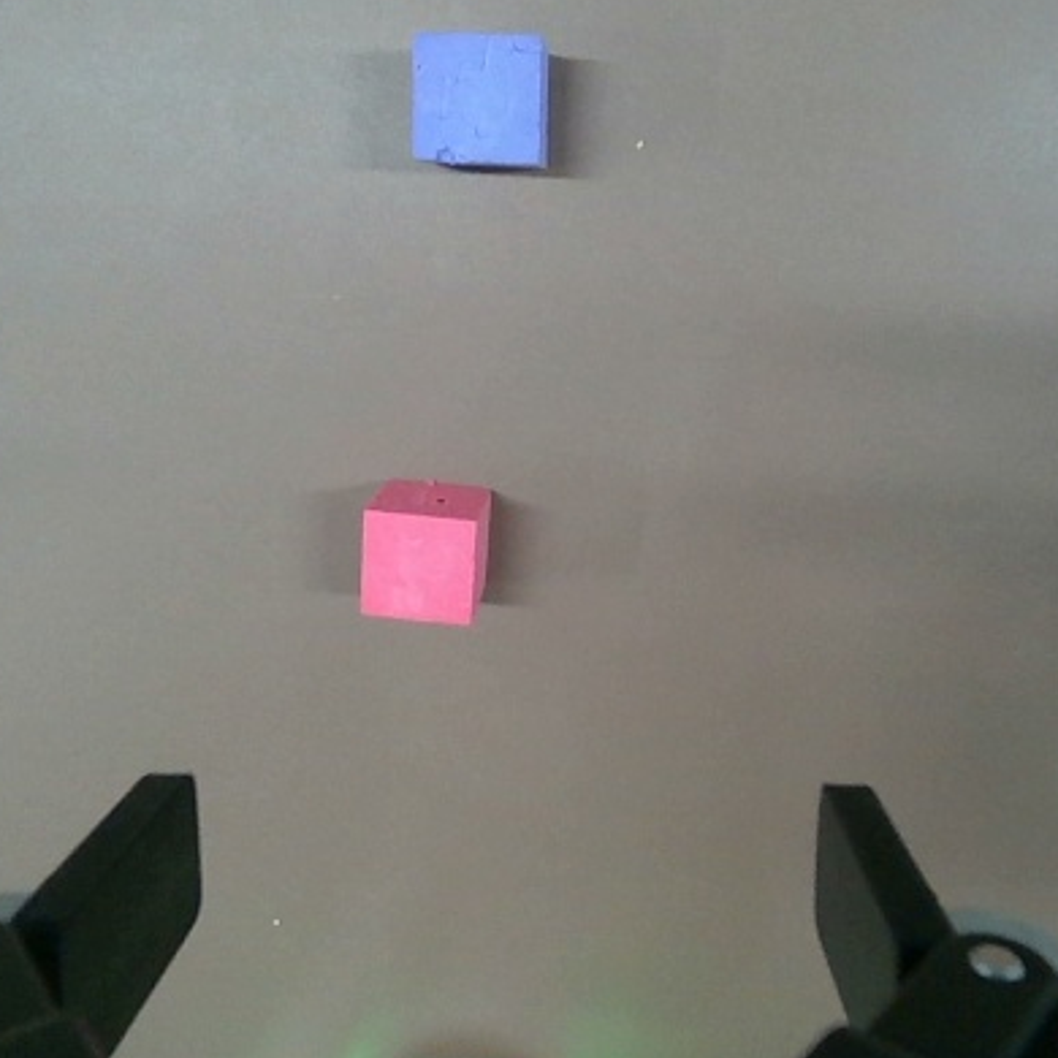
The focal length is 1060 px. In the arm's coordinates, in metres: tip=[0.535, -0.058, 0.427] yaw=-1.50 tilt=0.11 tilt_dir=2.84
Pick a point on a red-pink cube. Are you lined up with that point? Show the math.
Red-pink cube: pixel (424, 530)
Going straight down, the gripper lands at: (587, 410)
Offset right in the image ≈ -0.086 m
Offset up in the image ≈ -0.054 m
Image right, in the arm's axes = (cos(yaw), sin(yaw)) = (cos(-1.50), sin(-1.50)) = (0.071, -0.997)
Image up, in the arm's axes = (-sin(yaw), cos(yaw)) = (0.997, 0.071)
Move = offset right × image right + offset up × image up = -0.086 × (0.071, -0.997) + (-0.054) × (0.997, 0.071) = (-0.060, 0.082) m
Target = tip + move = (0.535, -0.058) + (-0.060, 0.082) = (0.475, 0.024) m
Distance to move = √((-0.060)² + 0.082²) = 0.102 m
Lined up (within 0.02 m)? 0.102 ≥ 0.02, so no
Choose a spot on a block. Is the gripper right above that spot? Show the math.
Block: pixel (478, 93)
Going straight down, the gripper lands at: (587, 410)
Offset right in the image ≈ -0.048 m
Offset up in the image ≈ 0.163 m
Image right, in the arm's axes = (cos(yaw), sin(yaw)) = (cos(-1.50), sin(-1.50)) = (0.071, -0.997)
Image up, in the arm's axes = (-sin(yaw), cos(yaw)) = (0.997, 0.071)
Move = offset right × image right + offset up × image up = -0.048 × (0.071, -0.997) + 0.163 × (0.997, 0.071) = (0.159, 0.059) m
Target = tip + move = (0.535, -0.058) + (0.159, 0.059) = (0.694, 0.001) m
Distance to move = √(0.159² + 0.059²) = 0.170 m
Lined up (within 0.02 m)? 0.170 ≥ 0.02, so no
